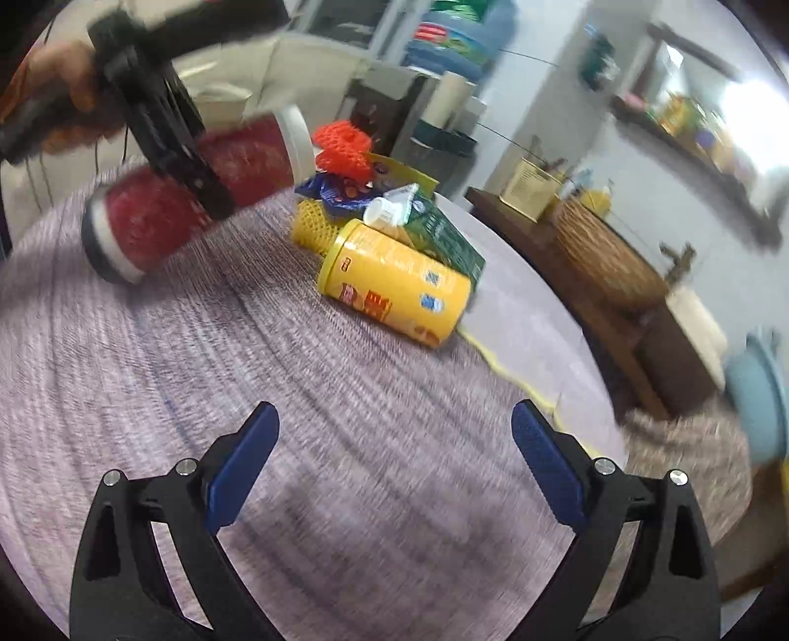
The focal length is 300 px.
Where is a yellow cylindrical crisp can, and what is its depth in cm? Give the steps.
Pixel: (393, 283)
Opposite edges: (329, 250), (458, 319)
Size in the image = sqrt((458 - 329)**2 + (319 - 250)**2) = 146 px
Real size ~ 10.7 cm
Depth = focal length * real size / size in the image = 300 * 10.7 / 146 = 22.0 cm
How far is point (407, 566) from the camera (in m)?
0.131
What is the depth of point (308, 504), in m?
0.139
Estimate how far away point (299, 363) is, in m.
0.200
